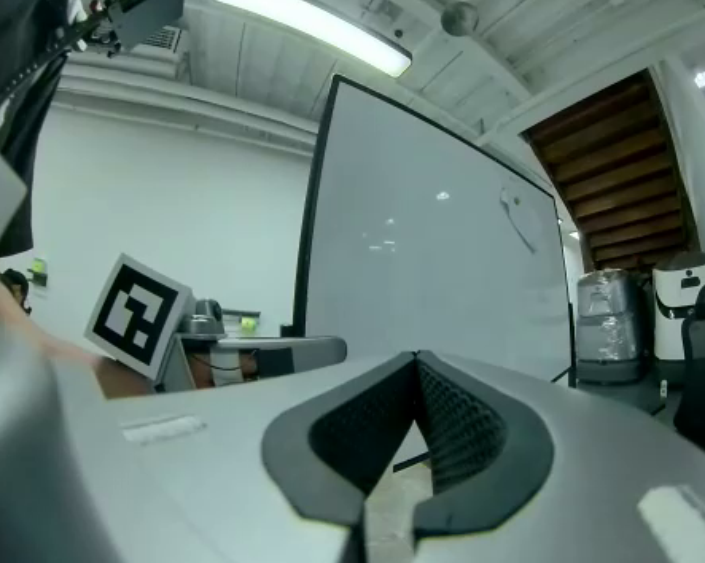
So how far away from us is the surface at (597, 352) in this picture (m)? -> 1.45 meters
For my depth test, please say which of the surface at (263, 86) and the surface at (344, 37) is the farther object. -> the surface at (263, 86)
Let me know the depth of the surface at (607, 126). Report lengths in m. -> 0.98 meters
